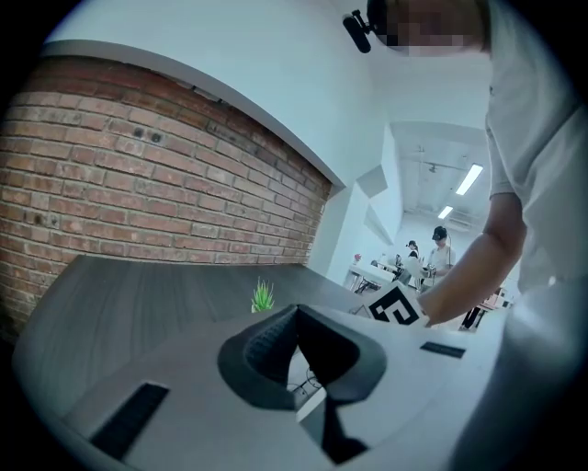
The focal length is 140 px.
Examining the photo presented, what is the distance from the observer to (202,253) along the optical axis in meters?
0.527

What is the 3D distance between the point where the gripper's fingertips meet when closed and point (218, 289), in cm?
42.5

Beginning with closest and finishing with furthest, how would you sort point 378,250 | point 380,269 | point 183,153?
point 183,153 < point 380,269 < point 378,250

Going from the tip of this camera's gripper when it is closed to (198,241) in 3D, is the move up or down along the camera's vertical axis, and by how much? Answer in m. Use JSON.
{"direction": "up", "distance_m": 0.034}

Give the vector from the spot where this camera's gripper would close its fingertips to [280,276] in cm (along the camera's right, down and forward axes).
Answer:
(-7.6, 15.1, 58.3)

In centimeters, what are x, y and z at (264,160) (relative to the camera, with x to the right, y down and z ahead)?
(-14.2, -36.4, 60.8)

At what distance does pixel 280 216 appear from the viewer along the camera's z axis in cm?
77.8

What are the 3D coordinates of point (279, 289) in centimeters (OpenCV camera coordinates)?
(-6.0, 22.3, 56.6)

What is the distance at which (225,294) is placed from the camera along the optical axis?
1.334ft

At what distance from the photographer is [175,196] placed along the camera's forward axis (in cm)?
40.1

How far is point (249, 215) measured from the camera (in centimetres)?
64.3

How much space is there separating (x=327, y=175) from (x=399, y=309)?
2.889 feet

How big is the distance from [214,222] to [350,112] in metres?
1.122

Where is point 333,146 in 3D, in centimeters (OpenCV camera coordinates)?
(23.2, -53.4, 72.4)

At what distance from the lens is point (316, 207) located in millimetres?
982

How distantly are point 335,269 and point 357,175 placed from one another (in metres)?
0.727

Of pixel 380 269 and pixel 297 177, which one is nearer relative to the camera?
pixel 297 177

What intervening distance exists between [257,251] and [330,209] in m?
0.622

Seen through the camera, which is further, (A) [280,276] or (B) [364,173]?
(B) [364,173]

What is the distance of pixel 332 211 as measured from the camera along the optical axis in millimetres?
1009

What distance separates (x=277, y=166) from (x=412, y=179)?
3.719 m

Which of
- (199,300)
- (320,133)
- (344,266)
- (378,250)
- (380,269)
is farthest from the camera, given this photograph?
(378,250)

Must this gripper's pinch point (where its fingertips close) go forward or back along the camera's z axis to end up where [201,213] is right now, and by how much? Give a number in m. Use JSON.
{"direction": "forward", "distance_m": 0.379}

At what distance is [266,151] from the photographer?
603 mm

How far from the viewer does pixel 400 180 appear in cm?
261.2

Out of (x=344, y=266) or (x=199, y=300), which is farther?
(x=344, y=266)

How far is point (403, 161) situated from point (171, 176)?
3583mm
